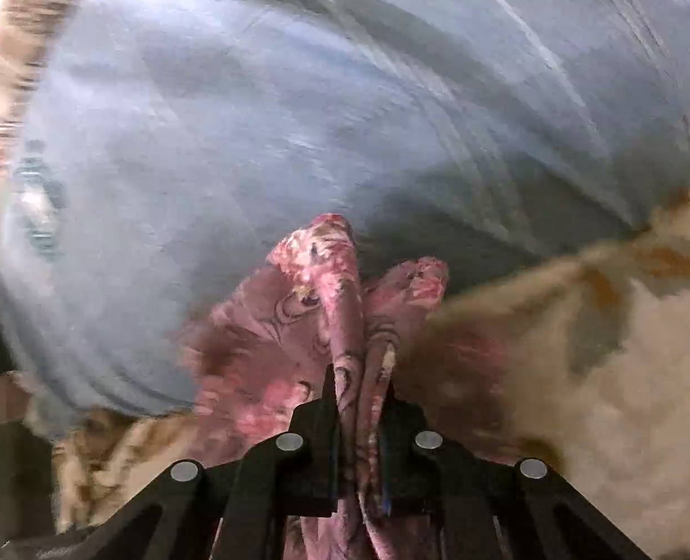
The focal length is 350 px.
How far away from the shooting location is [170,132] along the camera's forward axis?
7.59 inches

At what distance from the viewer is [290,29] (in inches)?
5.63

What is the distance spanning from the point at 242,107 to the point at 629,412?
243 mm

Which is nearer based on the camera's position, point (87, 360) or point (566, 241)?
point (566, 241)

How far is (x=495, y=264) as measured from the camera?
179 millimetres

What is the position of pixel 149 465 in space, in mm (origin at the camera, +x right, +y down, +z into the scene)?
(-238, 223, 325)

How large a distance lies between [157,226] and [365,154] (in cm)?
16.6

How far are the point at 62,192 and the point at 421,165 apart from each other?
0.33m

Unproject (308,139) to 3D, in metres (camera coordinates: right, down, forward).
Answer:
(-0.020, -0.074, 0.171)

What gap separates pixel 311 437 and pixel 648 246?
0.693 ft

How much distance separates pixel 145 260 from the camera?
0.25 meters

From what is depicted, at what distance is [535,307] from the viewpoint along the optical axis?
6.80 inches

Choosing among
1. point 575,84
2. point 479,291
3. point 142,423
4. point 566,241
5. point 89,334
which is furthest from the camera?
point 142,423

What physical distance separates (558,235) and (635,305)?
5.8 centimetres

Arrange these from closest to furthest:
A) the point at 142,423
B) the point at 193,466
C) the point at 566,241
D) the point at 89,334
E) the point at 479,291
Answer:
1. the point at 193,466
2. the point at 566,241
3. the point at 479,291
4. the point at 89,334
5. the point at 142,423

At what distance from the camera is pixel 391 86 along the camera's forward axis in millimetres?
146

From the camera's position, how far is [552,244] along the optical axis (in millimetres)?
165

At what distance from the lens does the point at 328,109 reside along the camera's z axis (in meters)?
0.16

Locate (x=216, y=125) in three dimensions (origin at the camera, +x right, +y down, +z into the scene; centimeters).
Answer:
(-7.7, -9.2, 18.2)

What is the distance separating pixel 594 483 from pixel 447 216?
14.4 cm

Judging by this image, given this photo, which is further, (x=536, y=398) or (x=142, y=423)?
(x=142, y=423)

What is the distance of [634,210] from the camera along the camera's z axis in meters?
0.14

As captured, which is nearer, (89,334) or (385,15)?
(385,15)
